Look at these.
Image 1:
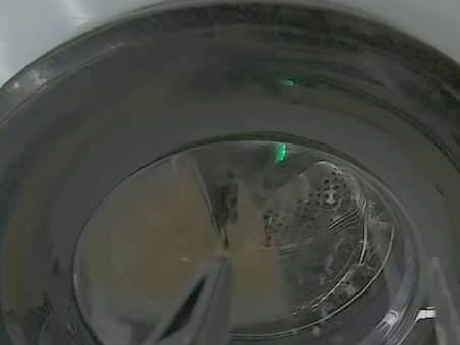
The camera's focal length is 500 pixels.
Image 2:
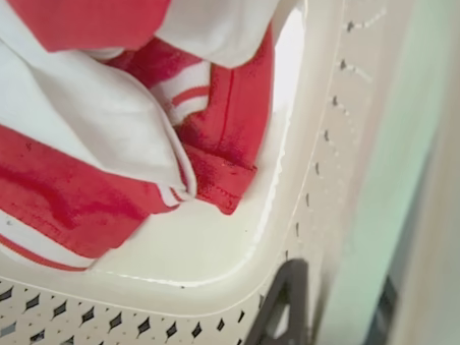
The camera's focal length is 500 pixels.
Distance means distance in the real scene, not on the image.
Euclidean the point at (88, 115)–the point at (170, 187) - 44 millimetres
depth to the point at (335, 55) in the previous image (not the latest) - 313 millimetres
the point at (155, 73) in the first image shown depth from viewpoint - 327 millimetres
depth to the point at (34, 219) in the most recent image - 233 millimetres
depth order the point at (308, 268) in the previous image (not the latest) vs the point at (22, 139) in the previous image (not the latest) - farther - the point at (308, 268) in the previous image (not the latest)
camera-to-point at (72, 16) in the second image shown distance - 167 millimetres
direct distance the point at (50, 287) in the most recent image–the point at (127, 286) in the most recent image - 36 millimetres
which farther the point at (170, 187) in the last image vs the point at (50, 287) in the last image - the point at (50, 287) in the last image
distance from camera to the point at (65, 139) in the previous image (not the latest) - 345 millimetres
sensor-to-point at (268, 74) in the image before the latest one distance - 326 millimetres
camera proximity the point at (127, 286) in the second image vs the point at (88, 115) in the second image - the point at (88, 115) in the second image
